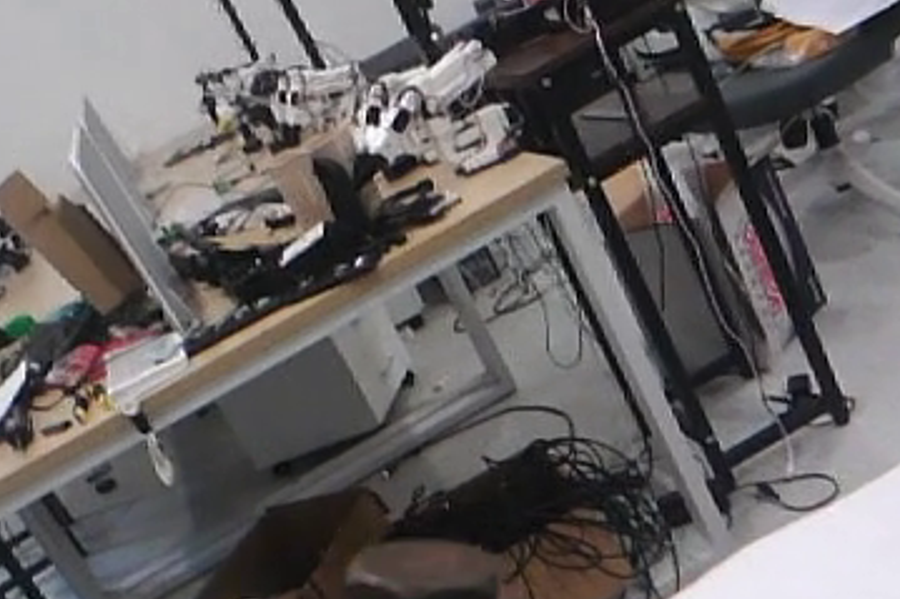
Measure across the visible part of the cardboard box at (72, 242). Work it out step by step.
Physical span ≈ 27.2 cm
Edges: (7, 177), (126, 296)
Span in the image = √((126 − 7)² + (296 − 177)²) = 168 px
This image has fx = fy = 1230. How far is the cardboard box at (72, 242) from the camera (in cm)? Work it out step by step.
Distance from the camera = focal length × physical span / span in the image = 1230 × 27.2 / 168 = 199.1 cm
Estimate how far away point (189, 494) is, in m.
3.37
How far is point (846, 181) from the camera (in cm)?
297.6
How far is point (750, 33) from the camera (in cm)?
298.0
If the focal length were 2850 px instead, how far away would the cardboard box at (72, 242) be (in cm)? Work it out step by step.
Distance from the camera = focal length × physical span / span in the image = 2850 × 27.2 / 168 = 461.4 cm
